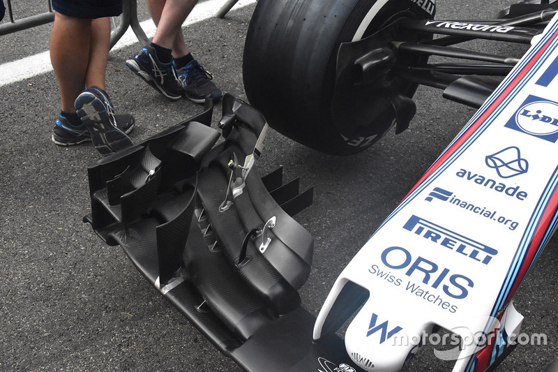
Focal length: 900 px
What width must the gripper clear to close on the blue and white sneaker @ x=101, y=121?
0.10 metres
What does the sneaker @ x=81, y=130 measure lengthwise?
0.32 metres
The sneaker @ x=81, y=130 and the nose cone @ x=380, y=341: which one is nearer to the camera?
The nose cone
